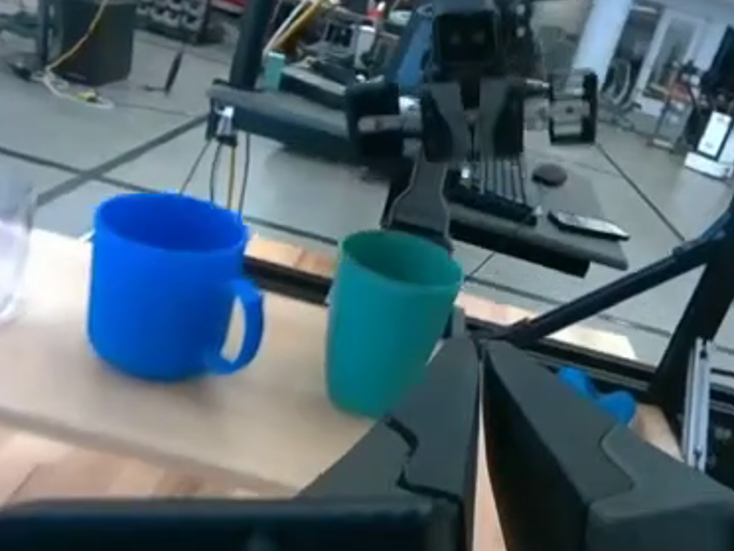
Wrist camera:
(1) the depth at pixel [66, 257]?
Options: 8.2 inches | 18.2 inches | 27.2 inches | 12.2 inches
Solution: 18.2 inches
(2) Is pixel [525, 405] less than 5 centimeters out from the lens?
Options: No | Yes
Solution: No
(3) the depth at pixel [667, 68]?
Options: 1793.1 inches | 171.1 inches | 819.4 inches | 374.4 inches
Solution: 171.1 inches
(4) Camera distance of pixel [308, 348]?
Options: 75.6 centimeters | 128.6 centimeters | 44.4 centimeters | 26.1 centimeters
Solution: 44.4 centimeters
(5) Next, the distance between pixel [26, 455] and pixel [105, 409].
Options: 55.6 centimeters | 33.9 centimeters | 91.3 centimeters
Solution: 33.9 centimeters
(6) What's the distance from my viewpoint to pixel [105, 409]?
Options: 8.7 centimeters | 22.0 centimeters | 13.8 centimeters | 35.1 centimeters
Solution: 35.1 centimeters
